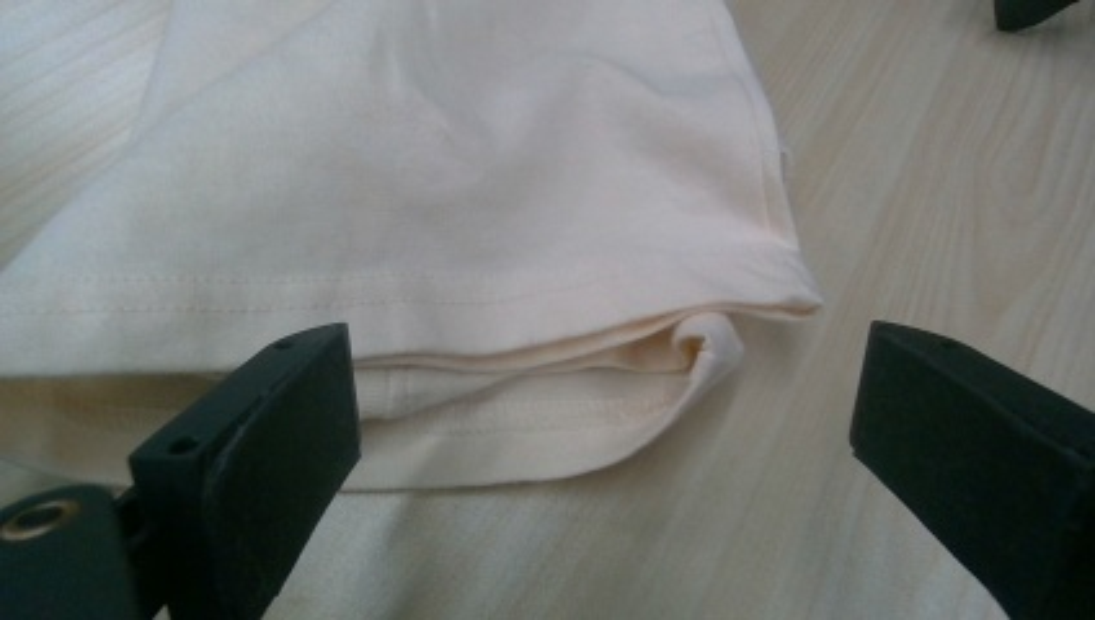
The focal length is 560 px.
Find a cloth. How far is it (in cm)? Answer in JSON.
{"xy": [468, 174], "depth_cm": 14.1}
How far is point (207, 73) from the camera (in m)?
0.184
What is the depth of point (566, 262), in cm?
14.0
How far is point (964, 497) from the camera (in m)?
0.073
